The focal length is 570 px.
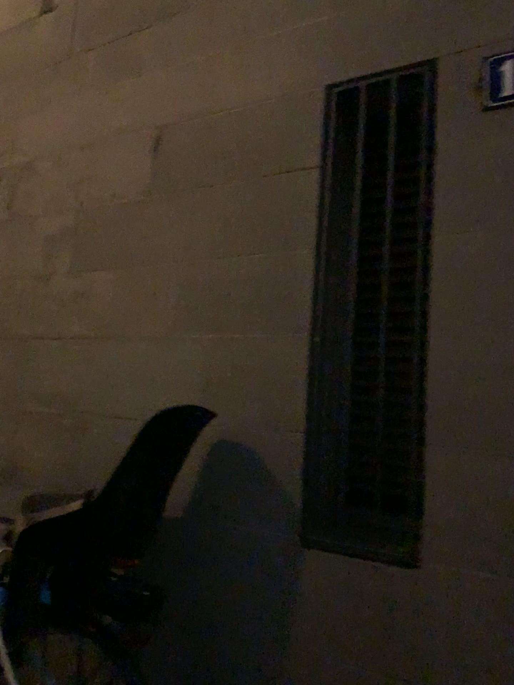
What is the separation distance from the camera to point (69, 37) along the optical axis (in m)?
2.57

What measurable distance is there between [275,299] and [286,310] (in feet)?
0.18

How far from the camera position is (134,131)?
7.49 ft

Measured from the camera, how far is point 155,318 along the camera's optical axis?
2062mm

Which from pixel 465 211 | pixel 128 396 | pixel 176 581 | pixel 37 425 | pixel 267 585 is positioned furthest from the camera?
pixel 37 425

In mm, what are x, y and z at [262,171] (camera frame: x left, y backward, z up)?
(-22, -1926, 551)

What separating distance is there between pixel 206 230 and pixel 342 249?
0.48 meters

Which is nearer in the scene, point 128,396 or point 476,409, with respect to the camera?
point 476,409

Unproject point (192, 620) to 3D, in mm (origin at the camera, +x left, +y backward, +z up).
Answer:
(197, -1783, -890)

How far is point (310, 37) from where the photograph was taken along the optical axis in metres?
1.89

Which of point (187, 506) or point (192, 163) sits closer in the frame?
point (187, 506)

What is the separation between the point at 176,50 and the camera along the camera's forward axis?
7.24ft

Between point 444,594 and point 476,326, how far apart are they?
678mm

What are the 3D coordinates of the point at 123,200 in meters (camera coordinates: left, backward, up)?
(0.52, -2.24, 0.53)

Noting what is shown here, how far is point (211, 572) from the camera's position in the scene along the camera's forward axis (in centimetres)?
177

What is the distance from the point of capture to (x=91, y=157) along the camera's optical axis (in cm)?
239

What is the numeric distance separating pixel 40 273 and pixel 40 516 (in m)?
1.08

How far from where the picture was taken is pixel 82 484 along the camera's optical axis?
2.12m

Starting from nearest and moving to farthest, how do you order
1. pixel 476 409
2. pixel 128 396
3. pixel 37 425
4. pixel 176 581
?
1. pixel 476 409
2. pixel 176 581
3. pixel 128 396
4. pixel 37 425

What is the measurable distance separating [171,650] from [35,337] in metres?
1.32

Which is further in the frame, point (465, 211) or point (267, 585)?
point (267, 585)

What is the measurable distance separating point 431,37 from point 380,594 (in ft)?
5.17

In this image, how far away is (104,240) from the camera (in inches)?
89.1
